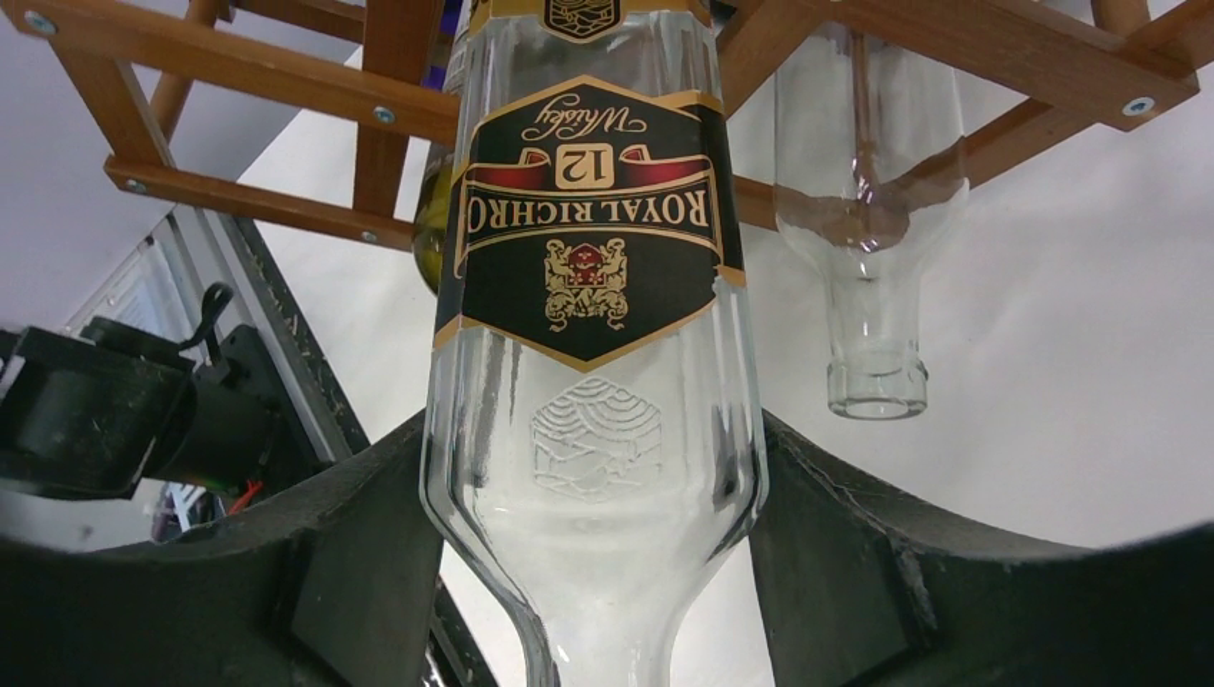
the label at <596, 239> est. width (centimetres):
6.1
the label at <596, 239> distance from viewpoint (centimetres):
12.3
